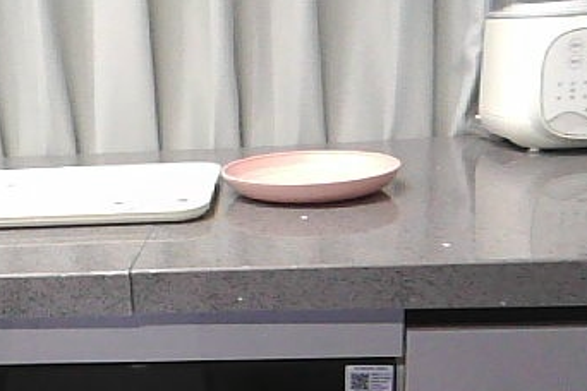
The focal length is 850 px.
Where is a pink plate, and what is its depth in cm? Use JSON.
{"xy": [304, 168], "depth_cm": 103.6}
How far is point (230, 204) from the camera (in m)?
0.925
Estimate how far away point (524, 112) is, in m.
1.074
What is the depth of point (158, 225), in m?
0.858
